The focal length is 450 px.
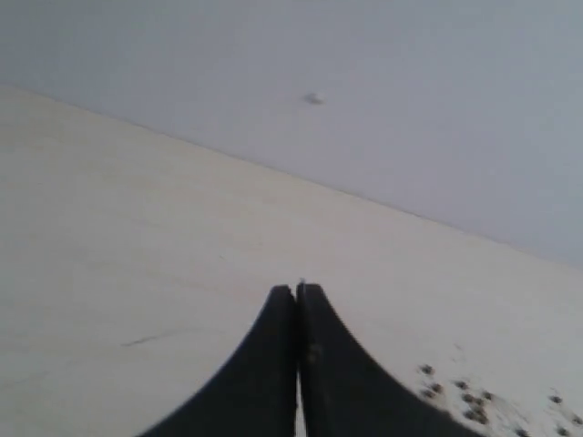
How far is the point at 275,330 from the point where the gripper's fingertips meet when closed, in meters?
0.030

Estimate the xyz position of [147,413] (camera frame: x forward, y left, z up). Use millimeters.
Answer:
(294, 93, -140)

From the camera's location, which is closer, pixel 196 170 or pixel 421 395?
pixel 421 395

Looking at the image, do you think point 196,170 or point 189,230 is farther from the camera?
point 196,170

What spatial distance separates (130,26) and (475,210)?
583 millimetres

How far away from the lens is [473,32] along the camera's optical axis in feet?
1.877

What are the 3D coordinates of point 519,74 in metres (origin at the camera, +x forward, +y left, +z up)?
(0.609, -0.309, 0.167)

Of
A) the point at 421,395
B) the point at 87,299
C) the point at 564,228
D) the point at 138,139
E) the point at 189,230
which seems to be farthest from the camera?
the point at 564,228

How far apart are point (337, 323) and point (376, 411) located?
31 mm

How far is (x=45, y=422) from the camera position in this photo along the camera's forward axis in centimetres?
26.7

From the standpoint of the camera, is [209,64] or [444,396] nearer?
[444,396]

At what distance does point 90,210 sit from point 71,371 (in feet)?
0.594

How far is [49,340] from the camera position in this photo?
311 mm

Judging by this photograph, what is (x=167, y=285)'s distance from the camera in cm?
39.5

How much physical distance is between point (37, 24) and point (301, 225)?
397 mm

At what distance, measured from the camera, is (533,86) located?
2.034ft

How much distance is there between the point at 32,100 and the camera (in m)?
0.573

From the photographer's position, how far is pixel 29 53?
21.90 inches

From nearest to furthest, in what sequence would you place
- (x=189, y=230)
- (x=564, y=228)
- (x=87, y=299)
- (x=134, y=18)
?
(x=87, y=299), (x=189, y=230), (x=134, y=18), (x=564, y=228)

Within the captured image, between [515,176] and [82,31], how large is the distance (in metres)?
0.645

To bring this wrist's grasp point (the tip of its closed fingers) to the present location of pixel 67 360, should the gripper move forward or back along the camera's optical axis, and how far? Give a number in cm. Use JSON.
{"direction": "forward", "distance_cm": 18.4}

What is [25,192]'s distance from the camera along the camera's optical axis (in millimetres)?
427

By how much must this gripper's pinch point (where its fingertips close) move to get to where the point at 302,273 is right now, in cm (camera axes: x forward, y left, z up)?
(36.6, -1.2, -5.0)

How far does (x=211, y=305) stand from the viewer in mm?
396

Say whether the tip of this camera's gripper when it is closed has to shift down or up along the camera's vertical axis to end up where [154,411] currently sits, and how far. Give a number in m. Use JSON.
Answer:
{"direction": "down", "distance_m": 0.109}

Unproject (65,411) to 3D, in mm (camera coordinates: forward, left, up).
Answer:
(276, 137, -131)

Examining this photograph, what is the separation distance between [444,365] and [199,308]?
0.815ft
